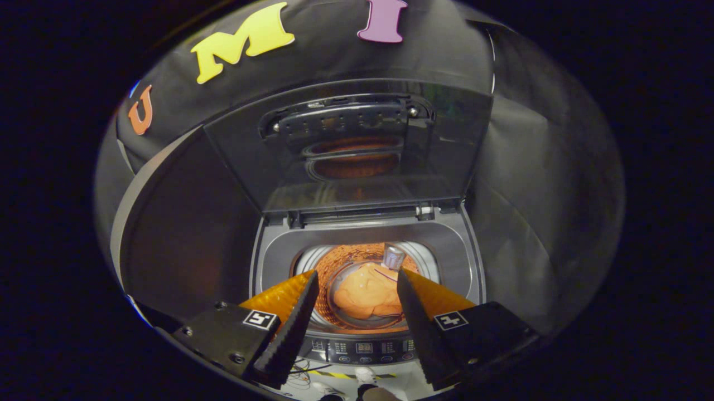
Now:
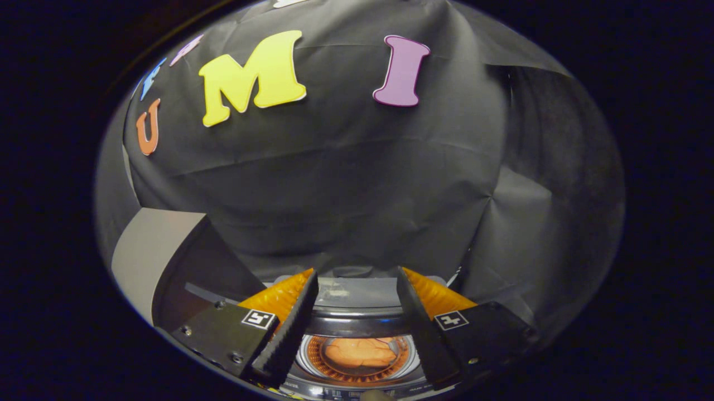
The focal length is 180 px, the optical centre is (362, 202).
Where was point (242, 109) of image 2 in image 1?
[235, 61]
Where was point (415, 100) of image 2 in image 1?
[399, 38]
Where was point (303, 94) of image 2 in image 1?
[292, 40]
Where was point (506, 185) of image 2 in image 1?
[501, 108]
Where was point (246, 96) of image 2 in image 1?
[238, 51]
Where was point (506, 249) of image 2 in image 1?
[508, 171]
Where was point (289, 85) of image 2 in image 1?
[278, 35]
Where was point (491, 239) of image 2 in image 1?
[492, 160]
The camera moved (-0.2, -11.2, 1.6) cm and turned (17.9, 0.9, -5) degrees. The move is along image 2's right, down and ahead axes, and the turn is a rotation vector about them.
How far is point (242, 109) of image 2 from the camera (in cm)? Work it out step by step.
Same point in image 1: (235, 61)
Lens distortion: too large to triangulate
Estimated depth ≈ 35.5 cm
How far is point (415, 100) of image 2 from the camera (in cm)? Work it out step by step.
Same point in image 1: (399, 38)
Lens distortion: too large to triangulate
Estimated depth ≈ 42.1 cm
